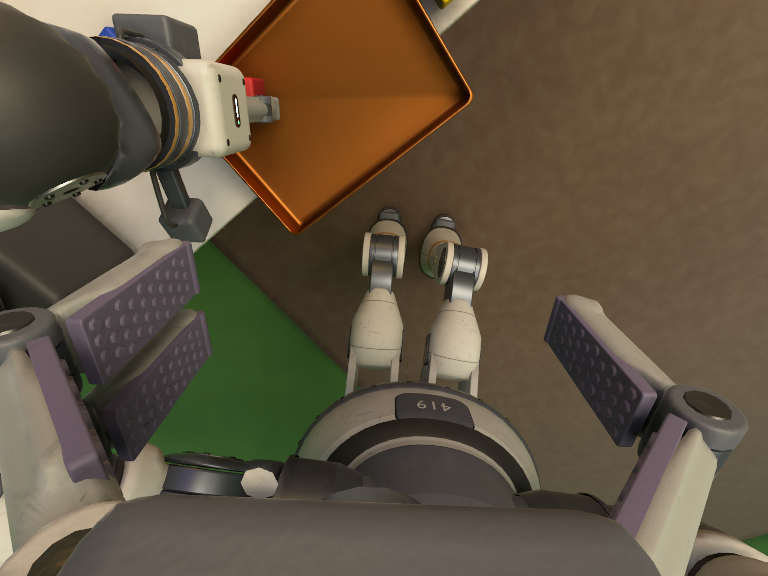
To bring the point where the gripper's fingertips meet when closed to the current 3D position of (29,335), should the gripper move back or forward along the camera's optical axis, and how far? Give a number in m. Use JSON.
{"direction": "back", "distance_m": 0.060}

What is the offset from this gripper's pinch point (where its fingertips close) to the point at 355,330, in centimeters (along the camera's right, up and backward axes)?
(-5.2, -7.4, -59.2)

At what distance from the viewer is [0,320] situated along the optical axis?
0.075m

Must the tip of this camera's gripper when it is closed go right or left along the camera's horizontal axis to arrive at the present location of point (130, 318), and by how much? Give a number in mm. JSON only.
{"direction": "left", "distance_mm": 60}

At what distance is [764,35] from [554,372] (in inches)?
43.15

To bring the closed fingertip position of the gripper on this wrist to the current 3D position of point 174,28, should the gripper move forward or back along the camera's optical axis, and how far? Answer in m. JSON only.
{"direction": "forward", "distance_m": 0.081}

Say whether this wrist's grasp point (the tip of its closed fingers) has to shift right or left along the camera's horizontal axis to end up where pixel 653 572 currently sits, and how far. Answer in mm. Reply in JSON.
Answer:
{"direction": "right", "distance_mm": 16}

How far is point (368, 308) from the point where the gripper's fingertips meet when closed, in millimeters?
603

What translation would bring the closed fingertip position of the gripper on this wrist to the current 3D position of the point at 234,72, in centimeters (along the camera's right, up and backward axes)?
(-9.0, 14.1, -10.3)

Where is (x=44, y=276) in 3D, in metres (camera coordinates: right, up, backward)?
(-0.311, 0.011, -0.347)

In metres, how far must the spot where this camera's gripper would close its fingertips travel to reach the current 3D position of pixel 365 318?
0.592

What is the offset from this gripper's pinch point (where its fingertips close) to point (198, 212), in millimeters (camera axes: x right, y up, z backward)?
(-124, 58, -125)

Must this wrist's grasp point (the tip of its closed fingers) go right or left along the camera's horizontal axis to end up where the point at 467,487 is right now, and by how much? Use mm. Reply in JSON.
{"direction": "right", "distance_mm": 75}

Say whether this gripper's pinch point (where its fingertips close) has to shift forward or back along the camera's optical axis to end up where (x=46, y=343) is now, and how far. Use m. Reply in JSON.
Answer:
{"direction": "back", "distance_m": 0.061}

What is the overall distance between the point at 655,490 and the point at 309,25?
1.284ft

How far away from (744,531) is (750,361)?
1109 millimetres

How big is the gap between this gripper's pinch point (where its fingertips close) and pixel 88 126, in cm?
12.3

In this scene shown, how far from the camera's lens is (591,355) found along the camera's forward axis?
0.108m

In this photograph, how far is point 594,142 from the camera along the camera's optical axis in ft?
3.425

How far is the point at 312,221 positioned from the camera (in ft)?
1.287
